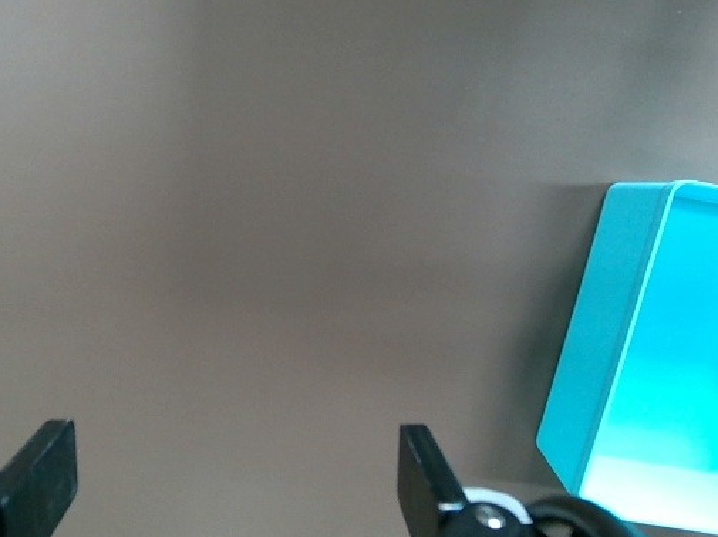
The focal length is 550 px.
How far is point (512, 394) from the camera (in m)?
0.595
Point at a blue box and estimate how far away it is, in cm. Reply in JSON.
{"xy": [633, 436], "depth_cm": 60.8}
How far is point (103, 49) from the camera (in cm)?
51.9
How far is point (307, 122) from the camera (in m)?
0.537
